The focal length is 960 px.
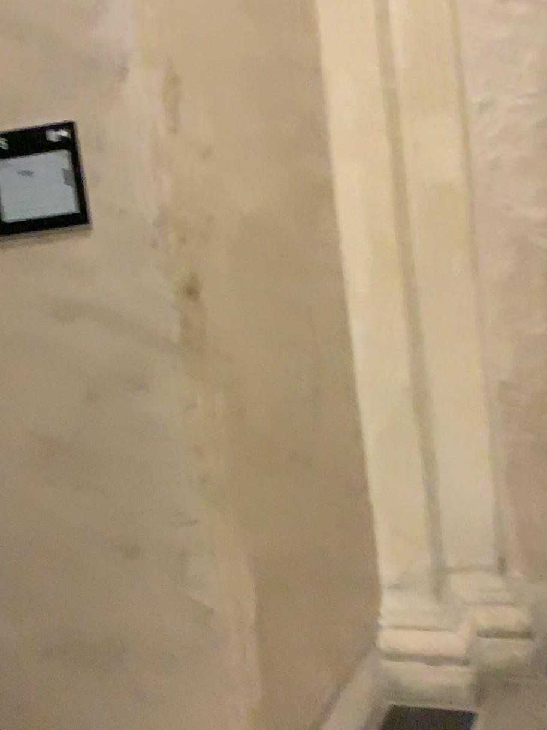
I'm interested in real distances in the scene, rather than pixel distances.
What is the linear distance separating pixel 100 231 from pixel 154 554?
68 centimetres

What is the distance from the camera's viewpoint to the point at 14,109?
6.27ft

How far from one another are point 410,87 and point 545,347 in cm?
91

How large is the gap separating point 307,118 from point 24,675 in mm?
1643

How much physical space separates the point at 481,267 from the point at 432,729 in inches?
55.0

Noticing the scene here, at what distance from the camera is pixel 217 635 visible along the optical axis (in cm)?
202

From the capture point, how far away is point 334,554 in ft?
8.85

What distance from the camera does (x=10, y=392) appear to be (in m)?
2.01

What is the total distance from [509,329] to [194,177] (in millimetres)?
1408

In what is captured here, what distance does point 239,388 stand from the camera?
2164 millimetres

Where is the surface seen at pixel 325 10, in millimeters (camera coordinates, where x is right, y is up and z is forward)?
(145, 1003, 2736)

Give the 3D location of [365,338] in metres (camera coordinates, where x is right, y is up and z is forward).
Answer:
(0.27, 0.08, 2.84)

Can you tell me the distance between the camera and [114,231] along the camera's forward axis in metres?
1.91

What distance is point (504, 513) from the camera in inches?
123

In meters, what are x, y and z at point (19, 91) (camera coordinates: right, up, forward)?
(-0.51, 0.55, 1.90)

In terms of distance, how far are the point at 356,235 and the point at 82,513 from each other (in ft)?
4.16

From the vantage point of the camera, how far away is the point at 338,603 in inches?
106

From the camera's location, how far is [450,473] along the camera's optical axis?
3019 mm
